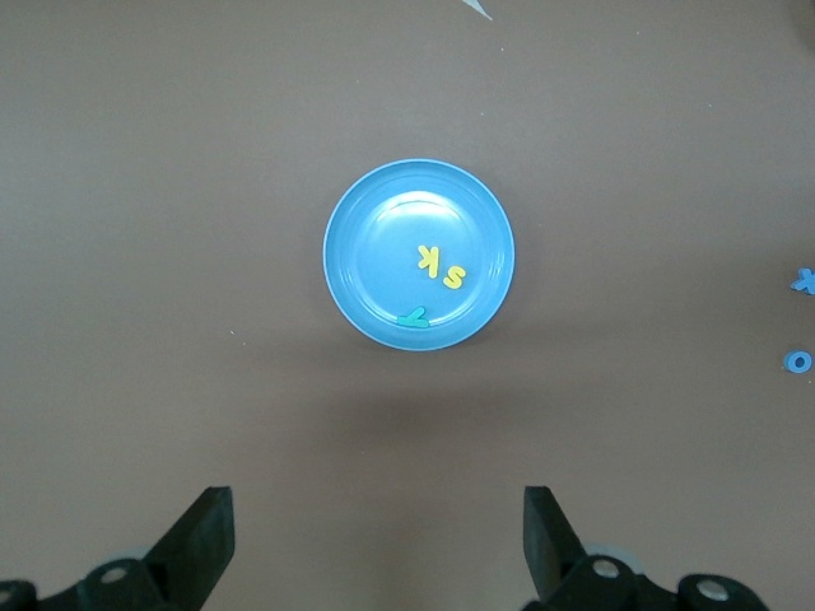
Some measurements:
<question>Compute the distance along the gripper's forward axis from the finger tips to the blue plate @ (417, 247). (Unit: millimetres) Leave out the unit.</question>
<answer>369</answer>
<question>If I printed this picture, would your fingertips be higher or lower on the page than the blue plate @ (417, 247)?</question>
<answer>lower</answer>
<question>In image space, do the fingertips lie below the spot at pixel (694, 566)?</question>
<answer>no</answer>
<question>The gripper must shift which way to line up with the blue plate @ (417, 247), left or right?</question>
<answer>right</answer>
